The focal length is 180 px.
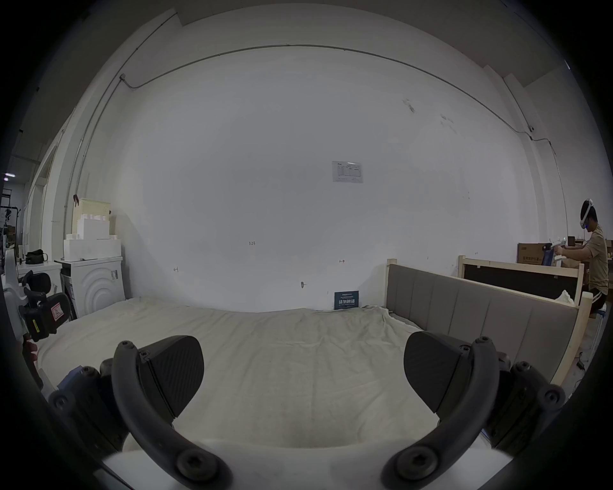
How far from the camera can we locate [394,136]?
1.231m

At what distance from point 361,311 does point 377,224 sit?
612 mm

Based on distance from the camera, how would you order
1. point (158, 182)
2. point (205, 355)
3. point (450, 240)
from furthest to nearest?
1. point (450, 240)
2. point (158, 182)
3. point (205, 355)

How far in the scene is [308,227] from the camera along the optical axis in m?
1.202

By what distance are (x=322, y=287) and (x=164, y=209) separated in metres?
1.366

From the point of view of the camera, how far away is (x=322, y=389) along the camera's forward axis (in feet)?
1.454

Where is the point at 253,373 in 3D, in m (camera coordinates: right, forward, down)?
(-0.185, 0.509, 0.444)

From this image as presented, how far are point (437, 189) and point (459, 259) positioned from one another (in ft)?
2.173

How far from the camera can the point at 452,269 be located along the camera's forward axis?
4.161 ft

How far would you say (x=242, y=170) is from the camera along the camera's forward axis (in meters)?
1.173

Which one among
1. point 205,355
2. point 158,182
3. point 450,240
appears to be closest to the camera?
point 205,355

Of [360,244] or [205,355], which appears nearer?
[205,355]

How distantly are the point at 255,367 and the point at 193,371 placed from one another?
0.626 meters

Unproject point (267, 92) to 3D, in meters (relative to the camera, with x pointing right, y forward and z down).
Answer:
(-0.337, 1.168, -1.318)

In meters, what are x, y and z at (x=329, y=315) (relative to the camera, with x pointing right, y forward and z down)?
(0.135, 1.052, 0.427)

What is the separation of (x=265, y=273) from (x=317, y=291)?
371 millimetres

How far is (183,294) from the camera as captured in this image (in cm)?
115.3

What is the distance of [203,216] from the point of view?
1.163m

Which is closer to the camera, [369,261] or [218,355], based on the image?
[218,355]

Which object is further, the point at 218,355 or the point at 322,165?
the point at 322,165

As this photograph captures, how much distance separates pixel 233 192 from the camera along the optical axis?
117.2cm

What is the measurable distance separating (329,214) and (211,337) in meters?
1.020

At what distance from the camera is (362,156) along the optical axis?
1.218m
